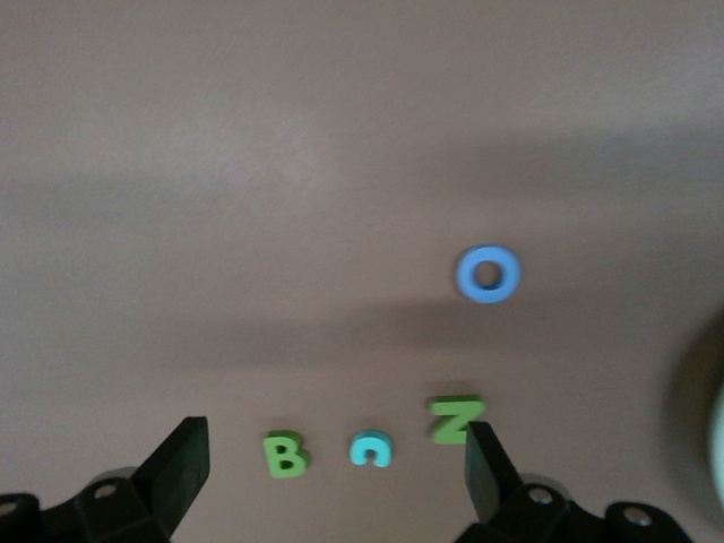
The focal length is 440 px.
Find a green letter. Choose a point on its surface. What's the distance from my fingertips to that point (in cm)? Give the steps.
Where the fingertips would meet: at (338, 442), depth ≈ 16.4 cm
Green letter: at (287, 460), depth ≈ 29.9 cm
Ahead = object depth - fingertip depth = 29.9 - 16.4 = 13.5 cm
Right of the fingertips ≈ -4.3 cm
Down from the fingertips ≈ 6.4 cm
Total distance = √(ahead² + right² + down²) = √(13.5² + (-4.3)² + 6.4²) = 15.5 cm
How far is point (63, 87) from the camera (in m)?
0.249
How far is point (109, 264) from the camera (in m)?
0.273
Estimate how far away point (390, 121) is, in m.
0.238
